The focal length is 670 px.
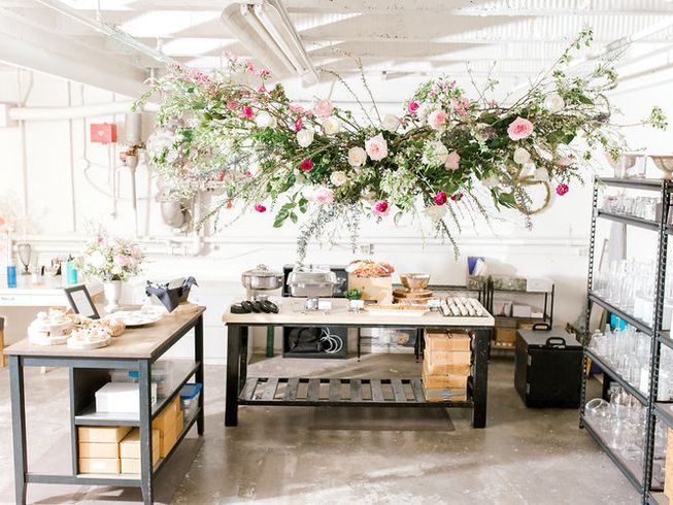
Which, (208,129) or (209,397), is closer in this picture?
(208,129)

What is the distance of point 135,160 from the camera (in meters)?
7.32

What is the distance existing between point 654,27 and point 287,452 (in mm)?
3690

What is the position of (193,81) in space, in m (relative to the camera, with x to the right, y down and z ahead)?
(-0.56, -0.67, 2.64)

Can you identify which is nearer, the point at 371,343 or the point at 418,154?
the point at 418,154

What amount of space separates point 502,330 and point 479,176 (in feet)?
16.3

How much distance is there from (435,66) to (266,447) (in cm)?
393

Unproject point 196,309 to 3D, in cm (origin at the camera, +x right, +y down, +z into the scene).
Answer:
(-102, 42, 491)

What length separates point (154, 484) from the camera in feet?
14.4

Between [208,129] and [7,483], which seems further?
[7,483]

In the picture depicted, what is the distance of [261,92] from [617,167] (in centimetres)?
322

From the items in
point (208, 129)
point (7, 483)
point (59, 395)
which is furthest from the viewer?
point (59, 395)

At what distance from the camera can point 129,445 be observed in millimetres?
3994

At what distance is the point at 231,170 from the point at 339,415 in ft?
11.5

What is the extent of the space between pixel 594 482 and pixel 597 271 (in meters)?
3.34

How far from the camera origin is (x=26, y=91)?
7.34m

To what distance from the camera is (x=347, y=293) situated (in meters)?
6.09

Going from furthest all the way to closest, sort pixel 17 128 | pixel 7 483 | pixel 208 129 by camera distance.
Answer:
pixel 17 128
pixel 7 483
pixel 208 129

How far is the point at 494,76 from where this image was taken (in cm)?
705

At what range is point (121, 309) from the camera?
16.1ft

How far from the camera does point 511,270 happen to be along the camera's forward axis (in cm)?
774

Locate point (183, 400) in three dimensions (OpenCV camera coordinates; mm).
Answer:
(-1136, 1102, 5012)

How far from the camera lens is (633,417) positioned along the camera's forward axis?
4.82 meters
